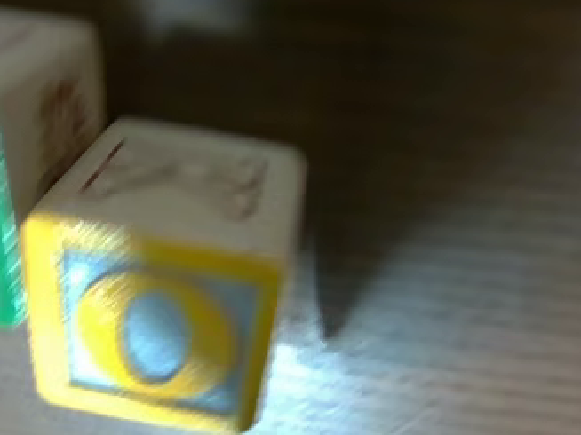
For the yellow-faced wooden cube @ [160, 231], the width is 29 millimeters.
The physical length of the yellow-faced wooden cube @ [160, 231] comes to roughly 41 millimeters.
